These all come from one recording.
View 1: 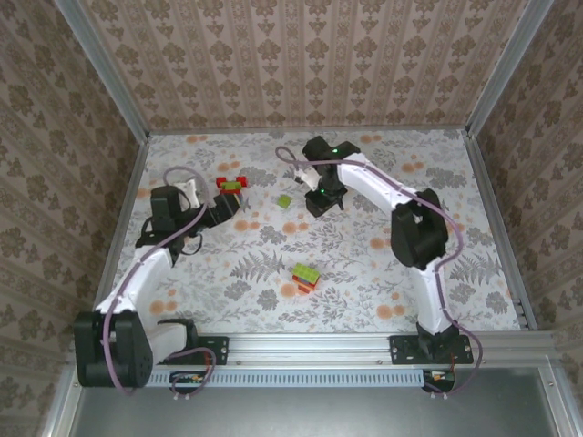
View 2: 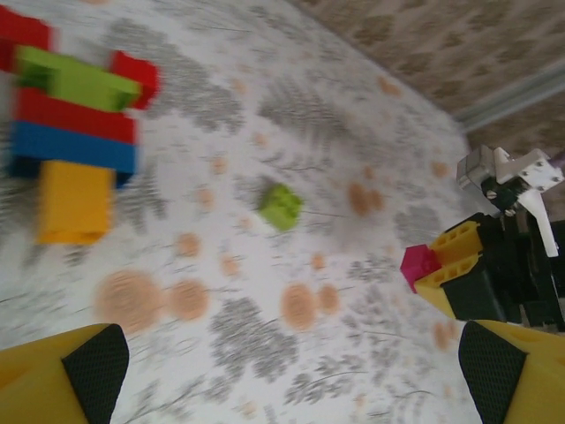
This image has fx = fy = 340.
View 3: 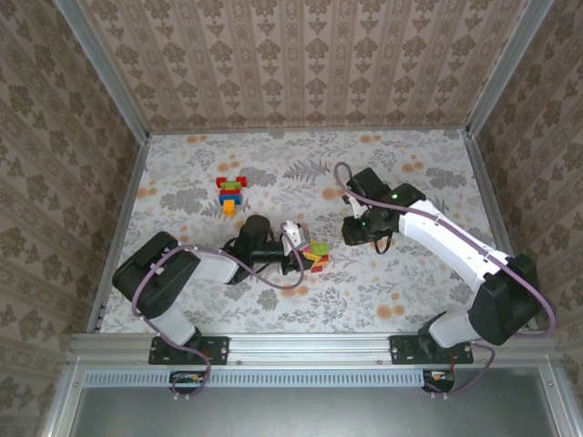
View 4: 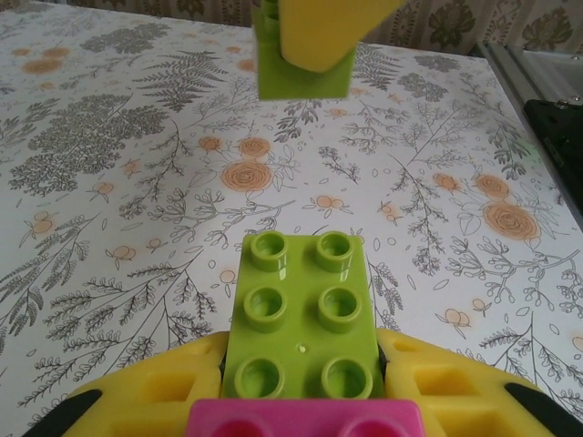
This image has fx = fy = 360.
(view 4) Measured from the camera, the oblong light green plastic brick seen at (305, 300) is 3.3in away.
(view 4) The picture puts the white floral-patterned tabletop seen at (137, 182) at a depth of 10.5in.
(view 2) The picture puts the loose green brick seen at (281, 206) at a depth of 12.0in.
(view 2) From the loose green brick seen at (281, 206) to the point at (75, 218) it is 6.4in.
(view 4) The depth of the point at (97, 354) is 6.9in.
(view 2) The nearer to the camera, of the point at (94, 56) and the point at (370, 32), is the point at (94, 56).
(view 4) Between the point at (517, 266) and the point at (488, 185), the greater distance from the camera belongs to the point at (488, 185).
